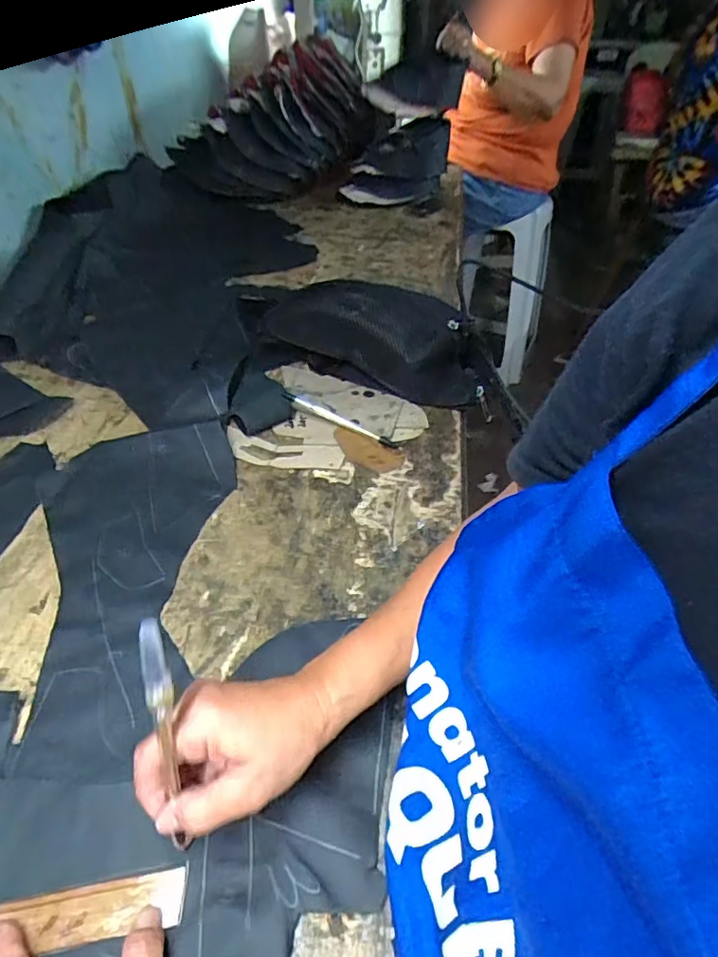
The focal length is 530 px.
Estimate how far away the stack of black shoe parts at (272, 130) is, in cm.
102.0
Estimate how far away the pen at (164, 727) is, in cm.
27.3
